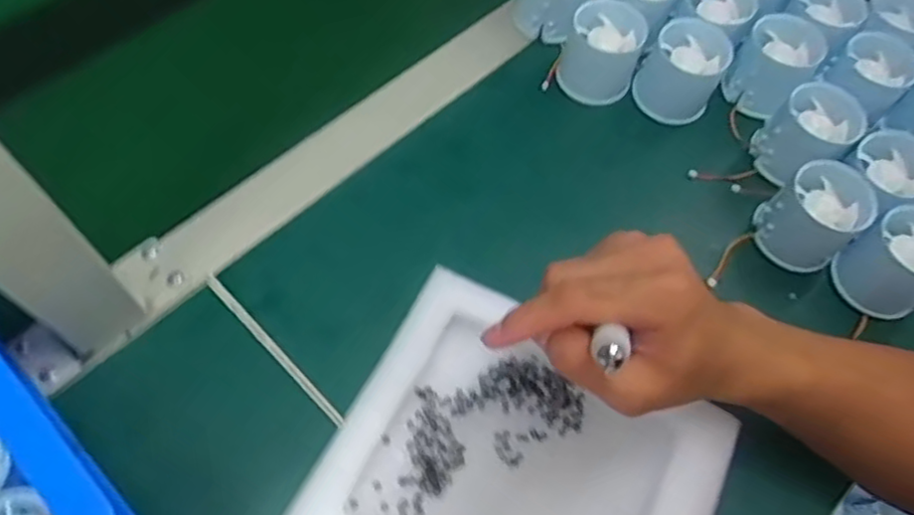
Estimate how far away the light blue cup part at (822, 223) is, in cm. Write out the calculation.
Opposite edges: (767, 258), (859, 173)
Real size ≈ 8.0 cm
Apparent size = sqrt((859 - 767)^2 + (258 - 173)^2) = 125 px
Focal length ≈ 680 px
Distance from the camera = focal length * real size / apparent size = 680 * 8.0 / 125 = 43.5 cm
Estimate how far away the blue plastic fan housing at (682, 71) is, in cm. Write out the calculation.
Opposite edges: (708, 23), (655, 121)
Real size ≈ 7.9 cm
Apparent size = sqrt((708 - 655)^2 + (121 - 23)^2) = 111 px
Distance from the camera = focal length * real size / apparent size = 680 * 7.9 / 111 = 48.4 cm
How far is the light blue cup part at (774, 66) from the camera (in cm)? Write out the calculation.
Opposite edges: (802, 17), (744, 114)
Real size ≈ 8.1 cm
Apparent size = sqrt((802 - 744)^2 + (114 - 17)^2) = 113 px
Distance from the camera = focal length * real size / apparent size = 680 * 8.1 / 113 = 48.7 cm
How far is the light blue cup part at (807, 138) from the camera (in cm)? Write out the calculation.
Opposite edges: (763, 178), (848, 93)
Real size ≈ 8.2 cm
Apparent size = sqrt((848 - 763)^2 + (178 - 93)^2) = 120 px
Distance from the camera = focal length * real size / apparent size = 680 * 8.2 / 120 = 46.5 cm
